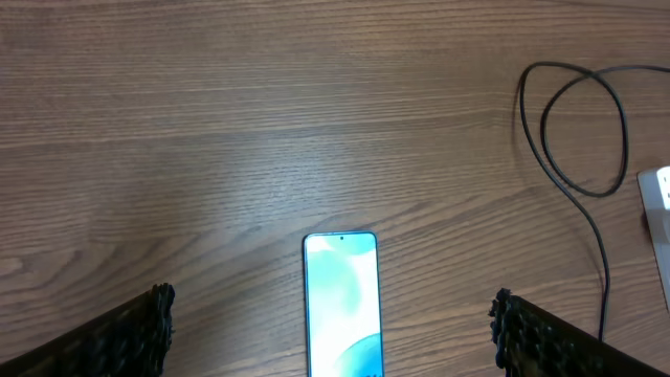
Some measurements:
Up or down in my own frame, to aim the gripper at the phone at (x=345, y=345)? Down
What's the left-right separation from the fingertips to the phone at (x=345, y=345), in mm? Right: 10 mm
